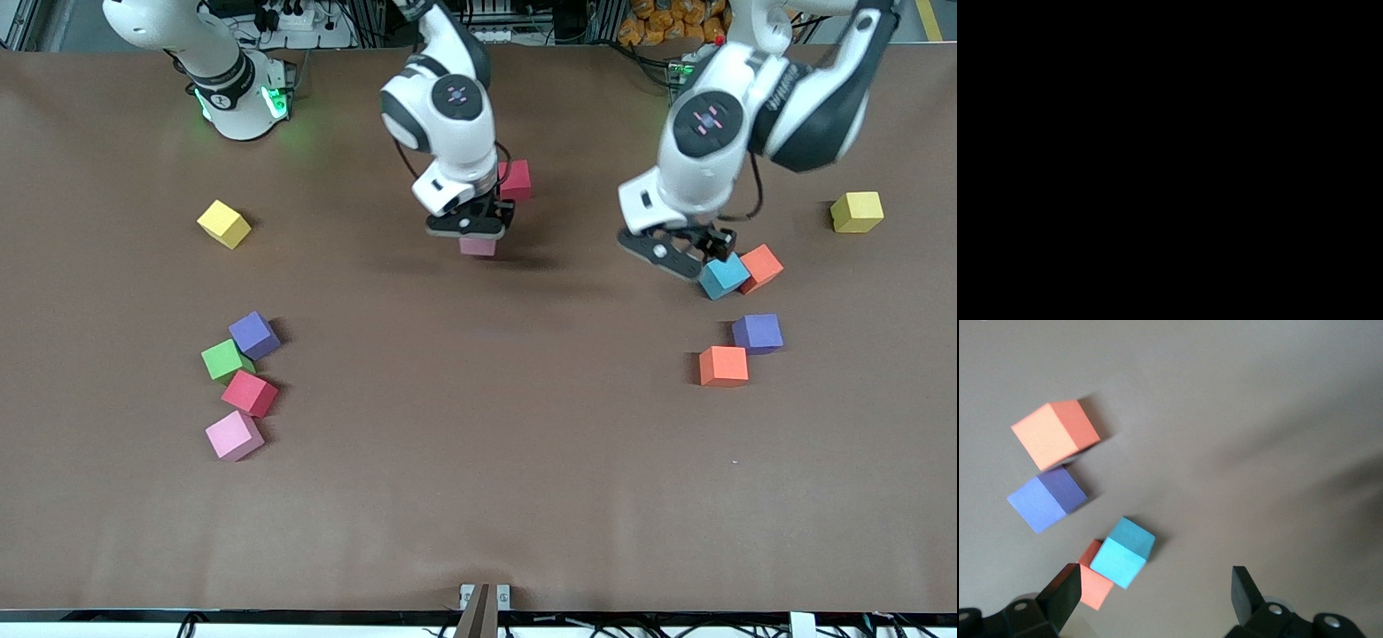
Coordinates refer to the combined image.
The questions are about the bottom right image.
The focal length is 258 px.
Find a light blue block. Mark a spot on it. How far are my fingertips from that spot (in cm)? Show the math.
Where the fingertips would meet: at (1156, 579), depth ≈ 16.4 cm
Light blue block: at (1122, 552), depth ≈ 33.7 cm
Forward = object depth - fingertip depth = 33.7 - 16.4 = 17.3 cm
Right of the fingertips ≈ -5.6 cm
Down from the fingertips ≈ 3.0 cm
Straight-line distance = √(forward² + right² + down²) = √(17.3² + (-5.6)² + 3.0²) = 18.4 cm
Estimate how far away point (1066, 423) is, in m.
0.30
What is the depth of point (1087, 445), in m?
0.32
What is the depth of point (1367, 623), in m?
0.40
